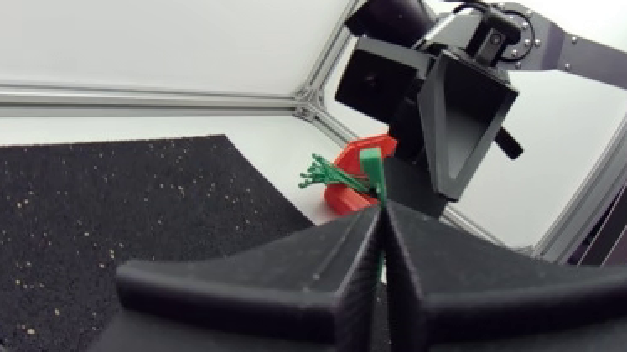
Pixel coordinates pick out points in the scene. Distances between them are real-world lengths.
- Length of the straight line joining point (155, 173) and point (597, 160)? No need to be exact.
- 84 cm
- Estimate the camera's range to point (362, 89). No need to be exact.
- 25 cm
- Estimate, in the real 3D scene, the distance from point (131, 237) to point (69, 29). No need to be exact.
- 33 cm
